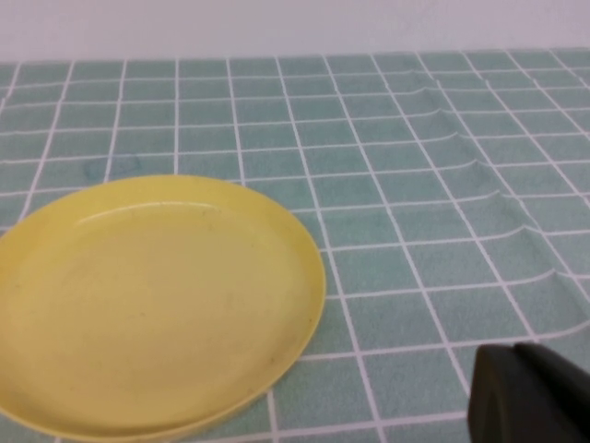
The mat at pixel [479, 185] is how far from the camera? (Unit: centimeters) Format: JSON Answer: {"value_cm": 39.0}
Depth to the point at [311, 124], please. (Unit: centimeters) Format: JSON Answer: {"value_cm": 43.8}
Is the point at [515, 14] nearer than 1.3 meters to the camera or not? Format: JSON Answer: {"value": true}
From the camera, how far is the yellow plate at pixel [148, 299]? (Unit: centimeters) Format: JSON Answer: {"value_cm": 30.0}
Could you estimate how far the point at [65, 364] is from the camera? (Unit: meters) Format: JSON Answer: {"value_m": 0.268}
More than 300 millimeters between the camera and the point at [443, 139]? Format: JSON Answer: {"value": true}
